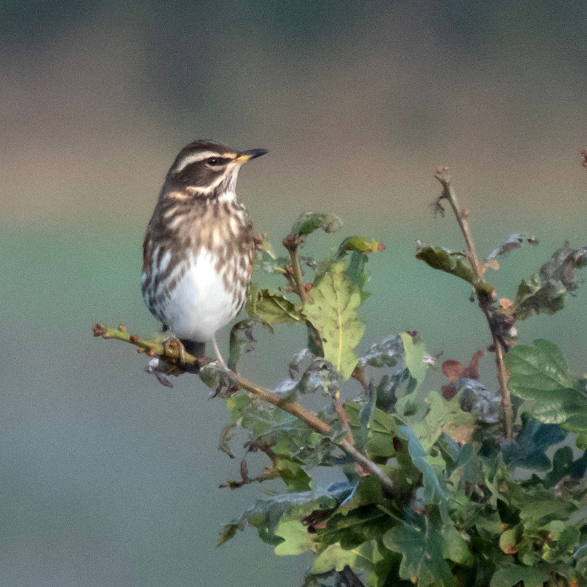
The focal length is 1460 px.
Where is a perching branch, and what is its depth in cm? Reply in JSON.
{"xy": [249, 387], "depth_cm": 88.8}
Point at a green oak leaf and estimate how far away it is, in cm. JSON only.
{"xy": [563, 395], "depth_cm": 91.5}
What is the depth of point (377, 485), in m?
0.902
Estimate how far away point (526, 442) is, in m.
0.943
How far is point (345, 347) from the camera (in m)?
0.925
